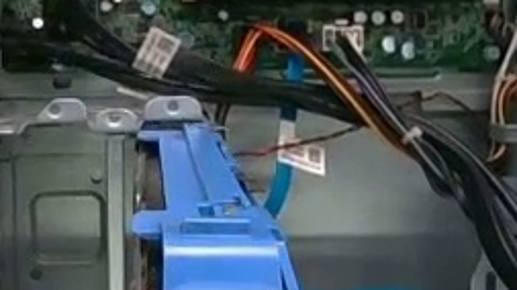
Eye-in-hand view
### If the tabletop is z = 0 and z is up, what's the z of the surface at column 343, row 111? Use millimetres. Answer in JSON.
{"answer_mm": 65}

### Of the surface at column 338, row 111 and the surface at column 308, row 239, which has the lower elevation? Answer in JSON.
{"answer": "surface at column 308, row 239"}

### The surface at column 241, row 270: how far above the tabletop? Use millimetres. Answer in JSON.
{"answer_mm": 297}

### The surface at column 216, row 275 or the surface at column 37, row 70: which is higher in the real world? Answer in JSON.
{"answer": "surface at column 216, row 275"}

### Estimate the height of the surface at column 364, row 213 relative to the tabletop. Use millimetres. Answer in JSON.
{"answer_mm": 0}

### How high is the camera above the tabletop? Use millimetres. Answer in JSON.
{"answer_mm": 406}

